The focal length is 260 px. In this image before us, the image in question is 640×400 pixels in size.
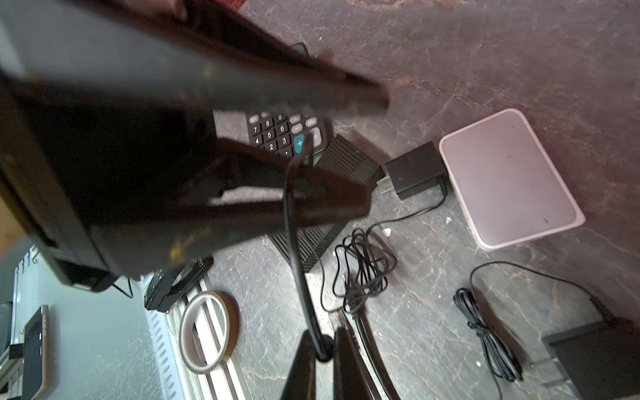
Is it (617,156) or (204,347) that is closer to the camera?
(617,156)

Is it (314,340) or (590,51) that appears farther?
(590,51)

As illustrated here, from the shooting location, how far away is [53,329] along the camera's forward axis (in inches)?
20.98

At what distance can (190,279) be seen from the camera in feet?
1.220

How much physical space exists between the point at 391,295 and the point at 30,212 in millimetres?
251

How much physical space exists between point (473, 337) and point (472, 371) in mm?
24

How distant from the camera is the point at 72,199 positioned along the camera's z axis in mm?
69

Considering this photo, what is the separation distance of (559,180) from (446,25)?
204mm

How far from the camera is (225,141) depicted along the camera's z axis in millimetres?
126

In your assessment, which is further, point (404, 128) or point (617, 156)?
point (404, 128)

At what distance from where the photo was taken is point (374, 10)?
352 mm

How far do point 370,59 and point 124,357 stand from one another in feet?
1.823

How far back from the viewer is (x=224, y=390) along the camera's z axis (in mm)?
316

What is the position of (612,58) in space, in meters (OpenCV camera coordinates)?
(0.249, -0.112, 0.219)

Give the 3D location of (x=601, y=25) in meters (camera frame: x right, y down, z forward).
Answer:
(0.249, -0.145, 0.228)

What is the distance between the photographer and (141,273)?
8.3cm

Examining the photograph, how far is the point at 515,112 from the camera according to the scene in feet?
0.734

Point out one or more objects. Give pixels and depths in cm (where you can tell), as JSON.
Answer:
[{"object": "clear-tipped plug", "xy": [341, 320]}, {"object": "switch", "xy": [510, 178], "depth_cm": 21.4}, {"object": "calculator", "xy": [283, 134], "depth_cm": 35.0}, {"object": "thin black cable", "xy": [293, 230]}]
